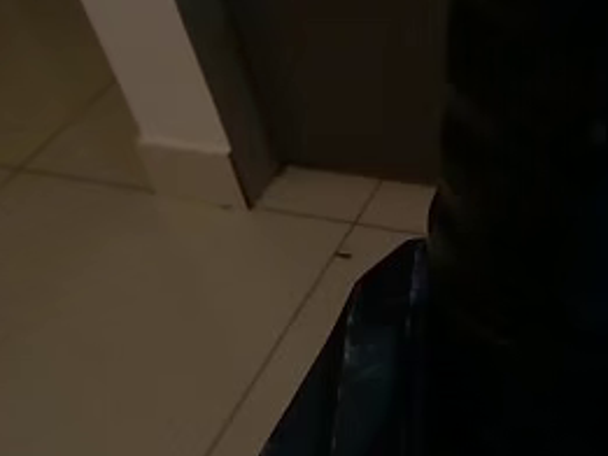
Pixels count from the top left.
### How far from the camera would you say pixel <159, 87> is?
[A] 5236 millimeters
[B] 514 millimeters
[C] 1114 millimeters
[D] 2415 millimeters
[C] 1114 millimeters

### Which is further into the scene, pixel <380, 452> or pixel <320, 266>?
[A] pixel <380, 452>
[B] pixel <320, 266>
[B] pixel <320, 266>

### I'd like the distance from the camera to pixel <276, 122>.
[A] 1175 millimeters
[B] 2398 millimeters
[A] 1175 millimeters

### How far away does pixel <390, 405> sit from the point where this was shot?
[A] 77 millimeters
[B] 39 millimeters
[A] 77 millimeters

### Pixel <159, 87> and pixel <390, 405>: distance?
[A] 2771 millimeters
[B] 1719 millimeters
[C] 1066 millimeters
[C] 1066 millimeters

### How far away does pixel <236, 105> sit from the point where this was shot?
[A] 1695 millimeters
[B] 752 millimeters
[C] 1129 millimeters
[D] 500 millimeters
[C] 1129 millimeters

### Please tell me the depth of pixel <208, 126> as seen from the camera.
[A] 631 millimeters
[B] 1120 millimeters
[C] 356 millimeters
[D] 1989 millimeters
[B] 1120 millimeters

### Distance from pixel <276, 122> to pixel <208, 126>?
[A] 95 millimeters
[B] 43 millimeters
[A] 95 millimeters

